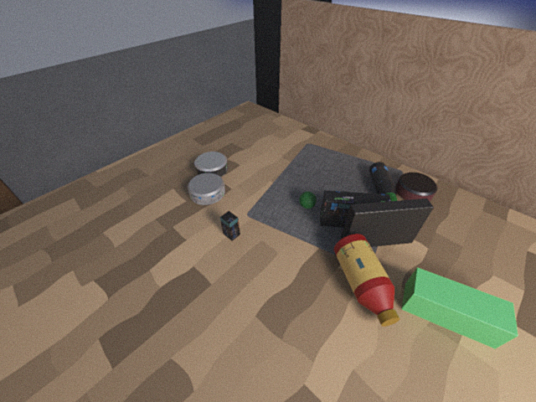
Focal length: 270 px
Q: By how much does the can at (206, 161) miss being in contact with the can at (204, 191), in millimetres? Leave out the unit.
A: 8
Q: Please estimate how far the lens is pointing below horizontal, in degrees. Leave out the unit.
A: 45
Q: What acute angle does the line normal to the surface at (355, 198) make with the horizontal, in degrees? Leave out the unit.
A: 90
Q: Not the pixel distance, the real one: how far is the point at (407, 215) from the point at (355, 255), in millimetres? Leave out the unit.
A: 124
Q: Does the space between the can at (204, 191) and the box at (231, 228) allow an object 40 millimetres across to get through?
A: Yep
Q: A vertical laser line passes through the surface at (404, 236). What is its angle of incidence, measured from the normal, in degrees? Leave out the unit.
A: 90
